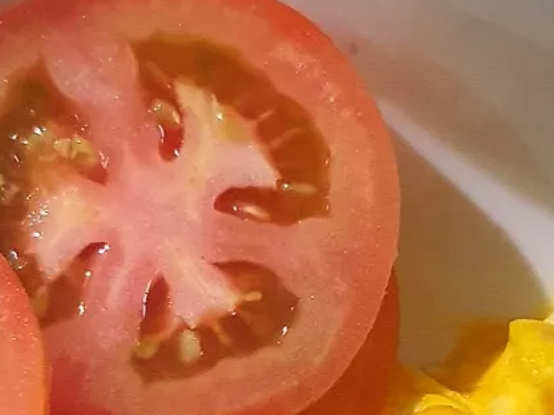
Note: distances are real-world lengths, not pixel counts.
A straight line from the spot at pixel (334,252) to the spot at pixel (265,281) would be 1 centimeter long.
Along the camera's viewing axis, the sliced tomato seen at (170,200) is 30 centimeters out.
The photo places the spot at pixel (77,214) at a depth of 31 centimeters.
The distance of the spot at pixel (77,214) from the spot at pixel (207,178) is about 2 centimeters.
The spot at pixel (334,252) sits 30 centimeters from the camera.
